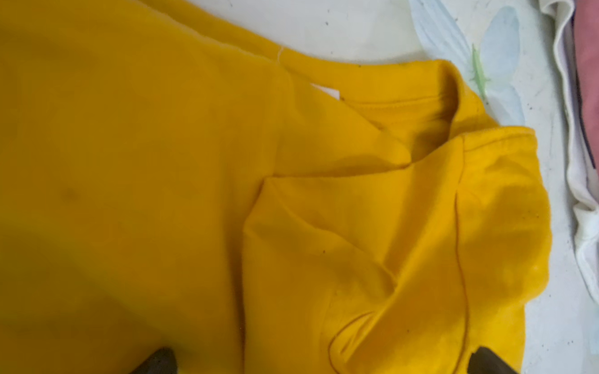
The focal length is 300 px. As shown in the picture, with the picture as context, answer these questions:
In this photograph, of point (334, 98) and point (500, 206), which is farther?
point (500, 206)

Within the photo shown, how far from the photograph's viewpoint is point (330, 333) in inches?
4.08

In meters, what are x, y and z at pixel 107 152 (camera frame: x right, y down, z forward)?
(-0.053, -0.009, 0.090)

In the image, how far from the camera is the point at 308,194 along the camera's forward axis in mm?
116

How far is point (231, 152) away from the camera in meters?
0.11

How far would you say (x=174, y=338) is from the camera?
0.10 meters

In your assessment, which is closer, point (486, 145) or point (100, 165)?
point (100, 165)

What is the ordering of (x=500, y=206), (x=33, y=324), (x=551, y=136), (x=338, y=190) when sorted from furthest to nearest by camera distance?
(x=551, y=136) > (x=500, y=206) > (x=338, y=190) > (x=33, y=324)

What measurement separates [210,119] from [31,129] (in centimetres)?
4.4

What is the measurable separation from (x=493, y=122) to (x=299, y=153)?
0.13 meters

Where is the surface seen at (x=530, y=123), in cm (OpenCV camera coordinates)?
(16.0, -4.1, 19.8)

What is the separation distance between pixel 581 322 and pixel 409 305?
0.20m

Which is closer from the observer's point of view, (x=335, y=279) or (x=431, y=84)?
(x=335, y=279)

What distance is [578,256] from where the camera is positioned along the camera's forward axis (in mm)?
212

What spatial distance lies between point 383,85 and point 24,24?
125 mm

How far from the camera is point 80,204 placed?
0.282 ft

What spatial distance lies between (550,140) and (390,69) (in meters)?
0.15

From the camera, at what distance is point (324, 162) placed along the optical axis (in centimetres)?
12.4

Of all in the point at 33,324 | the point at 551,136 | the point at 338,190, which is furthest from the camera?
the point at 551,136

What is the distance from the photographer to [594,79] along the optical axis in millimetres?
196

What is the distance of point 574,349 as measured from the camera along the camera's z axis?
0.21m

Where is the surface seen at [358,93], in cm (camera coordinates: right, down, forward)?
(2.8, -4.0, 13.9)

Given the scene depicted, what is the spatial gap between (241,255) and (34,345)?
0.187 ft
